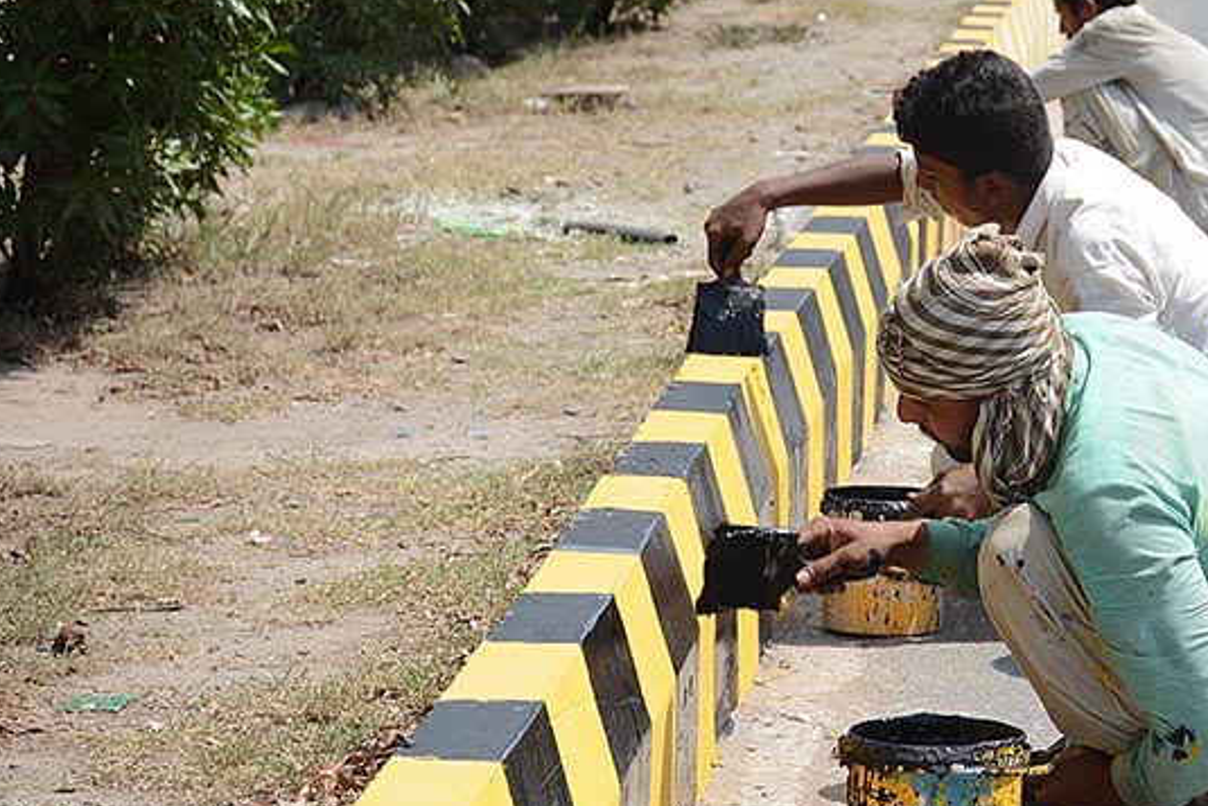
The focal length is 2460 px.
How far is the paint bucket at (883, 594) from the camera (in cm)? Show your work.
Opposite edges: (881, 483), (881, 638)
Real span: about 35.8 cm
Span in pixels = 638 - 483 = 155 px
Distance = focal length * real span / span in pixels = 2460 * 35.8 / 155 = 568.2 cm
